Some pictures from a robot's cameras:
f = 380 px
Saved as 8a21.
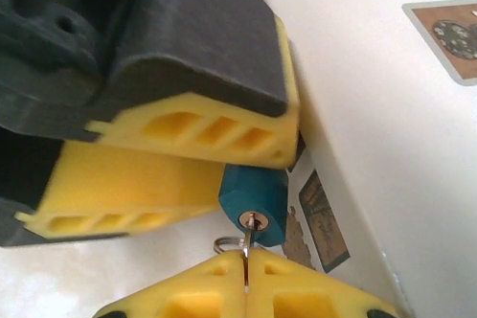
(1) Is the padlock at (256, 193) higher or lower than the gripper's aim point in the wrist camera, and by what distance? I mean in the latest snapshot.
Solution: 13 millimeters up
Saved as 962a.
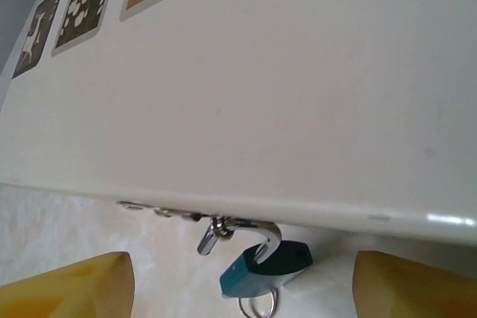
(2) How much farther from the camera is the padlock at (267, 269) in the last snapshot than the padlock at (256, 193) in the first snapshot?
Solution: 20 millimeters
